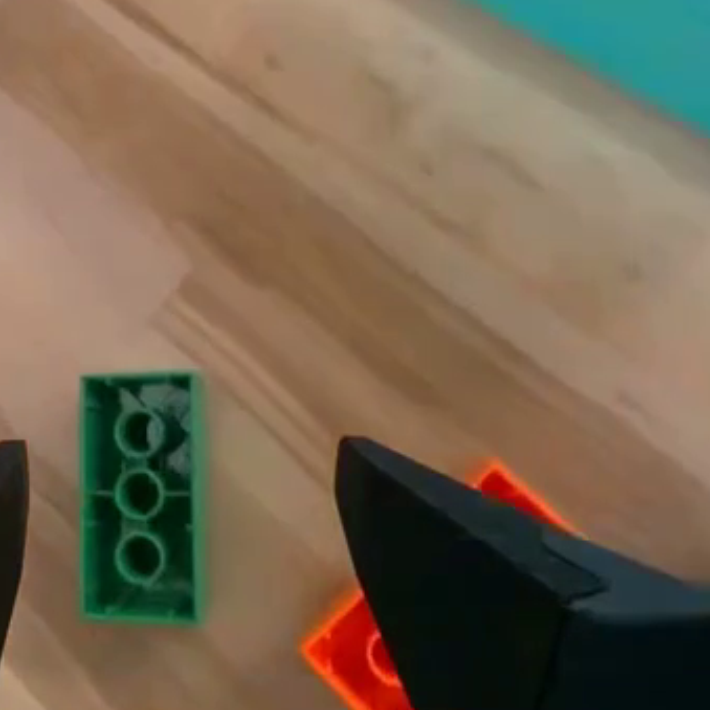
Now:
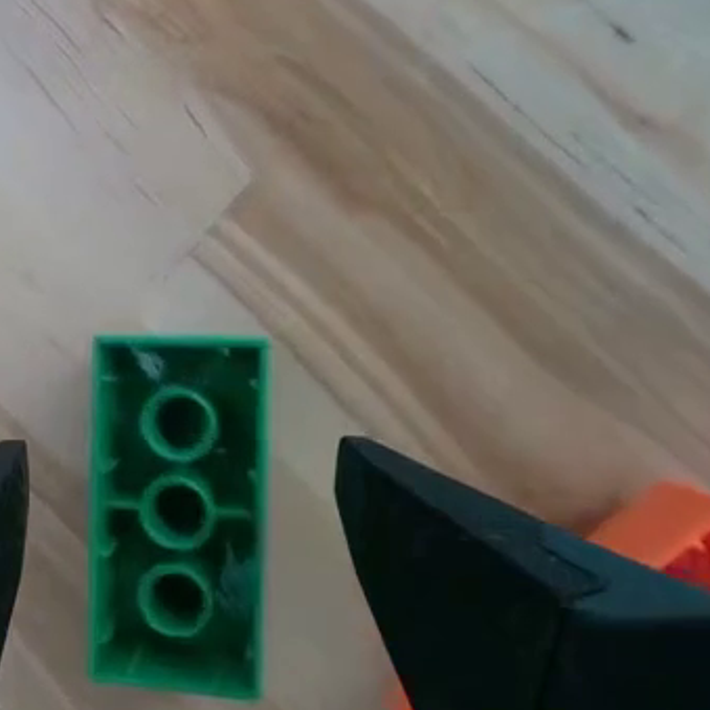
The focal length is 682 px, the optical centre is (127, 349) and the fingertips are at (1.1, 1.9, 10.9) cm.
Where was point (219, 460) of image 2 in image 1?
[167, 456]
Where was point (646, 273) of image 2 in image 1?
[459, 323]
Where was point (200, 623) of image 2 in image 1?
[157, 572]
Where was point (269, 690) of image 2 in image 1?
[203, 618]
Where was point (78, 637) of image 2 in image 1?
[68, 597]
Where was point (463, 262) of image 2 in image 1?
[334, 319]
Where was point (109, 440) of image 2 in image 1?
[94, 450]
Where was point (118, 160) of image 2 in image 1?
[97, 258]
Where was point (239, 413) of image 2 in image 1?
[180, 422]
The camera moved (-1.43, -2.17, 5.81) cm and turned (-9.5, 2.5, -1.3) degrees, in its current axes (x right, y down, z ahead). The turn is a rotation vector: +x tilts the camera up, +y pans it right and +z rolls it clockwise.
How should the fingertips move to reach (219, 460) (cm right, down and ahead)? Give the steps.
Same point in image 1: (167, 456)
Lens distortion: small
Corrected for the turn = (167, 456) rotated by (9.5, -2.5, 1.3) degrees = (136, 343)
Shift in y = 343 - 460 = -117 px
Pixels from centre = 343 - 349 = -6 px
Depth = (focal length * move down - pixels from centre * move ahead) / shift = (682 * (-2.17) - (-6) * 5.81) / (-117) = (-1479.94 - (-34.86)) / (-117) = -1445.08 / (-117) = 12.4 cm
Right of the camera = (x - centre x) * depth / focal length = (219 - 127) * 12.4 / 682 = 1.7 cm
Down from the camera = (y - centre y) * depth / focal length = (460 - 349) * 12.4 / 682 = 2.0 cm
Offset = (right, down, depth) - fingertips = (1.7, 2.0, 12.4) - (1.1, 1.9, 10.9) = (0.6, 0.1, 1.5) cm
Between the fingers? maybe
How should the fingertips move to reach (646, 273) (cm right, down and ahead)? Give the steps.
Same point in image 1: (459, 323)
Lens distortion: small
Corrected for the turn = (459, 323) rotated by (9.5, -2.5, 1.3) degrees = (431, 217)
Shift in x = 431 - 646 = -215 px
Pixels from centre = 431 - 127 = 304 px
Depth = (focal length * move right - pixels from centre * move ahead) / shift = (682 * (-1.43) - 304 * 5.81) / (-215) = (-975.26 - 1766.24) / (-215) = -2741.5 / (-215) = 12.8 cm
Right of the camera = (x - centre x) * depth / focal length = (646 - 127) * 12.8 / 682 = 9.7 cm
Down from the camera = (y - centre y) * depth / focal length = (273 - 349) * 12.8 / 682 = -1.4 cm
Offset = (right, down, depth) - fingertips = (9.7, -1.4, 12.8) - (1.1, 1.9, 10.9) = (8.6, -3.3, 1.9) cm
Between the fingers? no
